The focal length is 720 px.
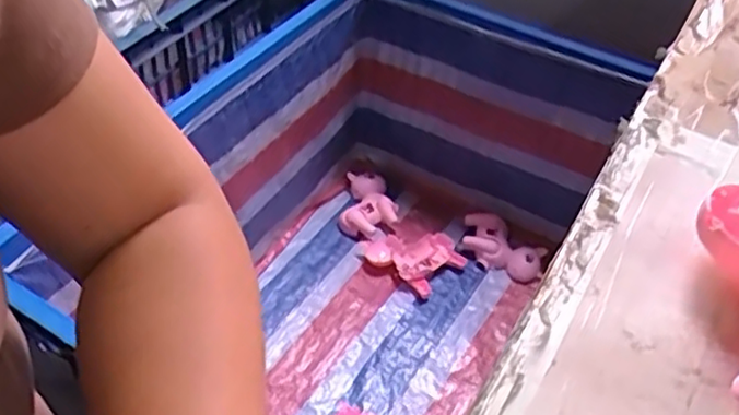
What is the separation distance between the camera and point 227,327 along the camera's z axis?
31.1cm

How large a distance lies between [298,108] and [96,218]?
89.9 centimetres

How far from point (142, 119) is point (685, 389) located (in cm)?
31.1

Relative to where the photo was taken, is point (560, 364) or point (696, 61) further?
point (696, 61)

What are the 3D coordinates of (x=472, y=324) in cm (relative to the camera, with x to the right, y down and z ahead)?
(17.8, 20.2, 124.7)

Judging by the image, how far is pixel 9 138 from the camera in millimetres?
272

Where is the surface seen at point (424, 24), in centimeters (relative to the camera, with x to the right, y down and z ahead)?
(9.4, -31.3, 123.8)

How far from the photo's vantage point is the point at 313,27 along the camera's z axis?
3.918 feet

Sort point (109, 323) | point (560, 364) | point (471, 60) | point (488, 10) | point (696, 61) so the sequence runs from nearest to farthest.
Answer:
point (109, 323) → point (560, 364) → point (696, 61) → point (488, 10) → point (471, 60)

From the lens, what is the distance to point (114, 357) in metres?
0.29

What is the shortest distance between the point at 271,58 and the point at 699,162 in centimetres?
75.5

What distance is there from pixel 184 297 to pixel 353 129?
1272 millimetres

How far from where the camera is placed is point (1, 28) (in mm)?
247

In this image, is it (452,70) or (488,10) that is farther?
(452,70)

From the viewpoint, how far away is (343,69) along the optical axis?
1.30m

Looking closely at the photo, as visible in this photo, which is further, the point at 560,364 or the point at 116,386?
the point at 560,364

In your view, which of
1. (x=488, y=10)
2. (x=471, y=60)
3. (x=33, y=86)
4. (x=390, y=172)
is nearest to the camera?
(x=33, y=86)

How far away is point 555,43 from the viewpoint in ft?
3.60

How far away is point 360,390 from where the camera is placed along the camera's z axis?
115.6cm

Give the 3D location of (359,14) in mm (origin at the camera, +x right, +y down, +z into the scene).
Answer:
(-19, -347, 1302)

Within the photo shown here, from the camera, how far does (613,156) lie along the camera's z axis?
52.5 centimetres

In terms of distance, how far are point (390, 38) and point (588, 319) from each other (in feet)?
3.13

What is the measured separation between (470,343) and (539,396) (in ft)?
2.79
